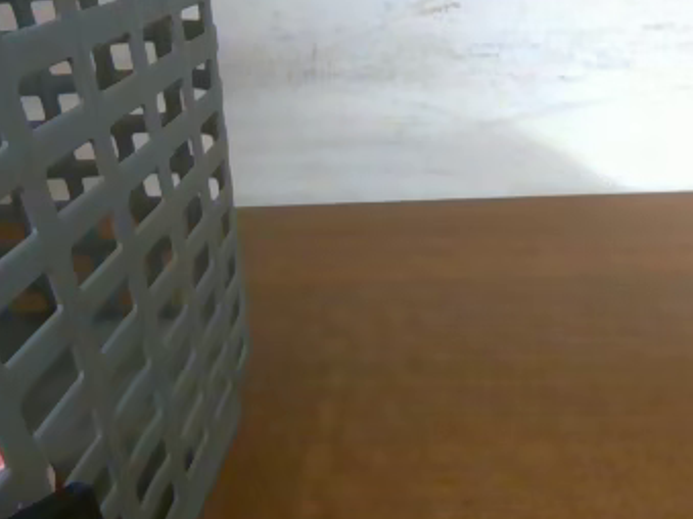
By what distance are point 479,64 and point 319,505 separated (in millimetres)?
407

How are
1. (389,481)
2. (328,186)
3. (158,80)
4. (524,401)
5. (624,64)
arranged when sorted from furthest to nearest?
(328,186) → (624,64) → (524,401) → (389,481) → (158,80)

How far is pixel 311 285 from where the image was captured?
0.507 m

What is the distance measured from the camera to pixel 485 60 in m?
0.571

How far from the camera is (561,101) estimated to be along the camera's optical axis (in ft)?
1.882

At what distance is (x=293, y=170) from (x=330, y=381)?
304 millimetres

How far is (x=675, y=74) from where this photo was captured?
1.782 feet

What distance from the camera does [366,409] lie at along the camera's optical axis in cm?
37.1

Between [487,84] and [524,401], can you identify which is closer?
[524,401]

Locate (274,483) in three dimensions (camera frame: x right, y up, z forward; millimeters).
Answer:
(-35, -111, 334)

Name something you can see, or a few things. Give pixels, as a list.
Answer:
- basket wall [88,219]

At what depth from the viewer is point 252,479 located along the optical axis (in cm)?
33.9

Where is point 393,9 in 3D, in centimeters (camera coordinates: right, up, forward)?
(4.1, 21.2, 56.7)

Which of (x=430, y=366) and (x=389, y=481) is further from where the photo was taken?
(x=430, y=366)

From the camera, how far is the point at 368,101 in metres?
0.609

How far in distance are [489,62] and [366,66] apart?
108 mm

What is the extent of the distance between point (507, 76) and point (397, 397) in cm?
32.9

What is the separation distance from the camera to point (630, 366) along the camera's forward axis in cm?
36.8
